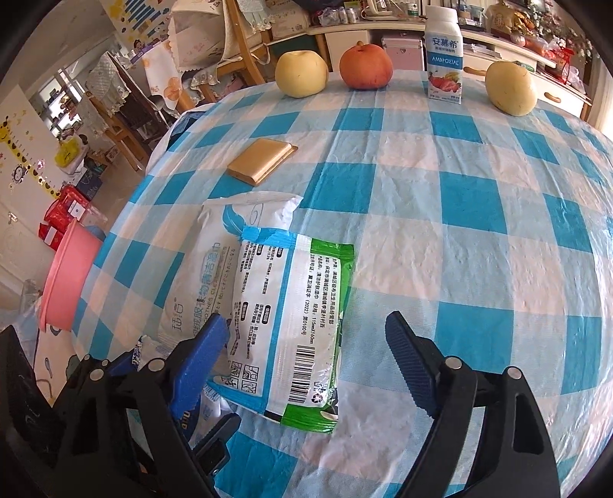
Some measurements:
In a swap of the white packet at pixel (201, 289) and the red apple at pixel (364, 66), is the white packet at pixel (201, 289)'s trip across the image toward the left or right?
right

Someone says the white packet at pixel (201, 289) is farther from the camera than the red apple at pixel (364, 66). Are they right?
no

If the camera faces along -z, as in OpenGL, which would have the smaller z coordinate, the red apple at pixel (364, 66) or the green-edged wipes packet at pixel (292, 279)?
the red apple

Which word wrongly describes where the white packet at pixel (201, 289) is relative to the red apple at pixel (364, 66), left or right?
right

